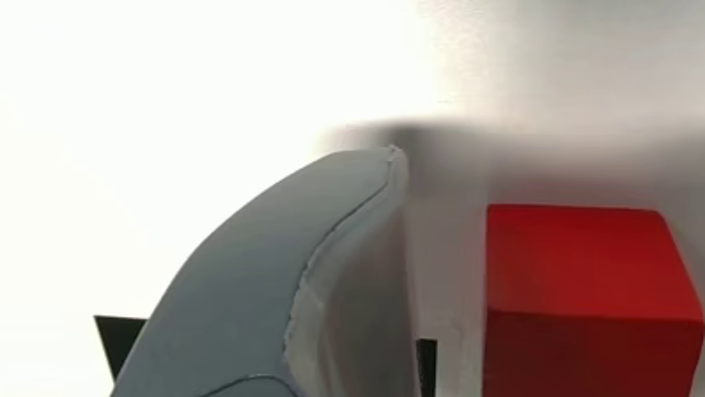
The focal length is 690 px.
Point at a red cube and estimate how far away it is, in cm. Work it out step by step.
Pixel: (592, 307)
Endpoints: (486, 318), (704, 325)
Size in pixels = sqrt((704 - 486)^2 + (325 - 318)^2) = 218 px
Physical size: about 3.9 cm
Depth = focal length * physical size / size in pixels = 690 * 3.9 / 218 = 12.3 cm
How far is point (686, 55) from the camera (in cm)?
13.9
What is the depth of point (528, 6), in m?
0.137
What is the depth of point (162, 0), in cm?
14.6
